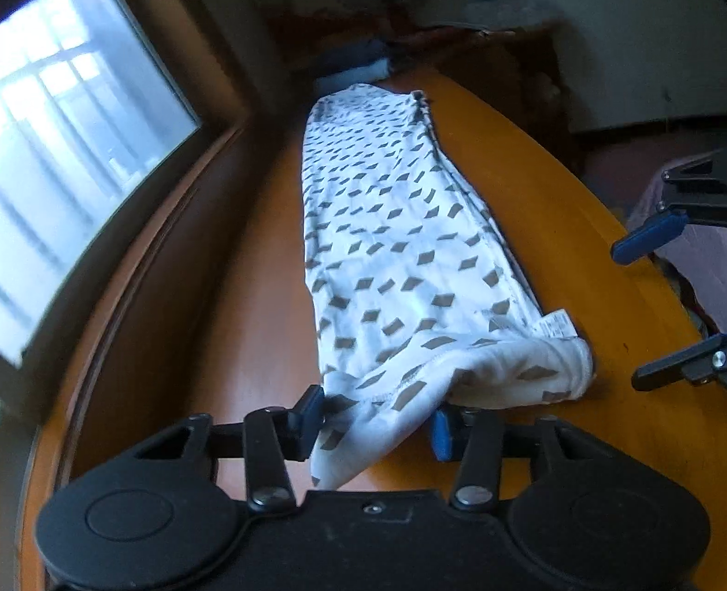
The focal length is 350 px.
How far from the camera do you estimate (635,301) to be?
0.494 feet

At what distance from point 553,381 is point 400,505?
98 mm

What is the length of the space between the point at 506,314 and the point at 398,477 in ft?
0.345

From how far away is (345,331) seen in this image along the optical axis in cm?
23.1

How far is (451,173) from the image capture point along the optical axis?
286mm

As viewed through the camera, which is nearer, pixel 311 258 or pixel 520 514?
pixel 520 514

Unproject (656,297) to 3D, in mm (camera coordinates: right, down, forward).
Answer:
(167, -1, 144)

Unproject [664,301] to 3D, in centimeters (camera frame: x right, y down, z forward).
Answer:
(17.1, 0.1, 14.0)

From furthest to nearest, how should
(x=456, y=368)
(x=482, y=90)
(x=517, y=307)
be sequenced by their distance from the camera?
(x=482, y=90)
(x=517, y=307)
(x=456, y=368)

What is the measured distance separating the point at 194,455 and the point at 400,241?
0.221 metres

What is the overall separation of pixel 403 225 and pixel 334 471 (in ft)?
0.671

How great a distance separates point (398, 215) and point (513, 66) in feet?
3.071

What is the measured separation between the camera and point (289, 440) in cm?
9.9

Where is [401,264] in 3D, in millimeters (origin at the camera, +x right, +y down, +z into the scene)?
(27, -22, 247)

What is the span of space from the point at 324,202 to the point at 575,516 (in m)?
0.353

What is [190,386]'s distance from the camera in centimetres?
27.9

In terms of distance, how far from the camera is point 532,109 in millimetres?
961

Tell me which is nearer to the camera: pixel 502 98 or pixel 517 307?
pixel 517 307

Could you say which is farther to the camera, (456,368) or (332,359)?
(332,359)

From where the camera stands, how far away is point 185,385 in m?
0.283

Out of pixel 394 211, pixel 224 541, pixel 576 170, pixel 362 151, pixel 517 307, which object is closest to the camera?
pixel 224 541

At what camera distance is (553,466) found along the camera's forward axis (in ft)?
0.201

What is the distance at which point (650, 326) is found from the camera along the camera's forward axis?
0.450 ft
